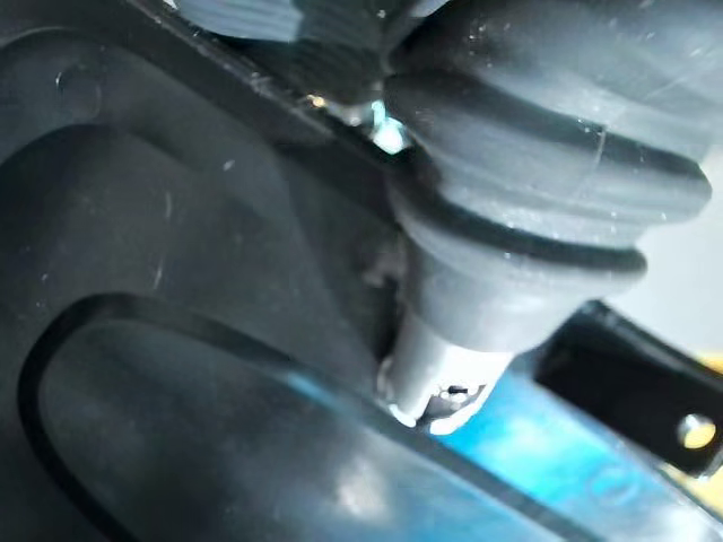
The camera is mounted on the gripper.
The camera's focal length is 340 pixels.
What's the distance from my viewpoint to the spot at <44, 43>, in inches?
Approx. 3.2 inches
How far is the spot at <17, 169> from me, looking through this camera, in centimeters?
Approx. 9.0 centimeters
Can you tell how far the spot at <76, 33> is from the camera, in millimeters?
Approx. 82 millimeters
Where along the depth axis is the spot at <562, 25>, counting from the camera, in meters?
Approx. 0.046 meters
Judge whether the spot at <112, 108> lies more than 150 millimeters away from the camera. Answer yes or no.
No
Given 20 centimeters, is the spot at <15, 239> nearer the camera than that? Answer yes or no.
Yes
